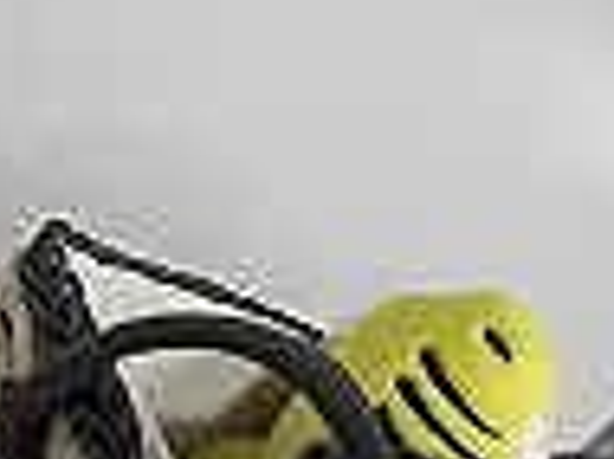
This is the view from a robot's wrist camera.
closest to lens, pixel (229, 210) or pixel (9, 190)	pixel (9, 190)
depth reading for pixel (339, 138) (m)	0.53
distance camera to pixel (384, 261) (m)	0.68
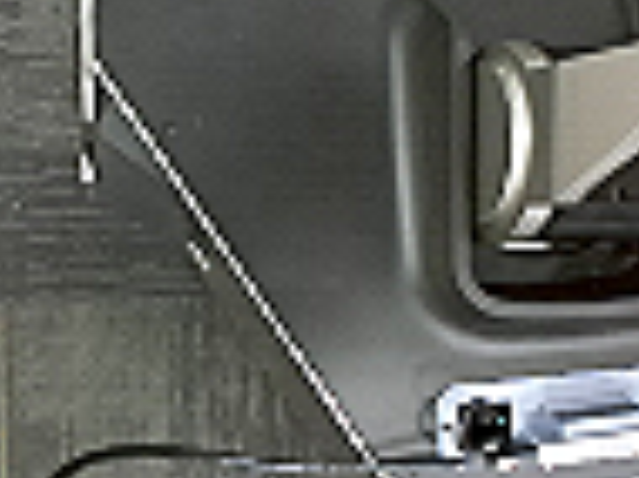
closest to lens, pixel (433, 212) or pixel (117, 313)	pixel (433, 212)
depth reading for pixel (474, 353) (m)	0.41
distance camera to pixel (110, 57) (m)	0.38
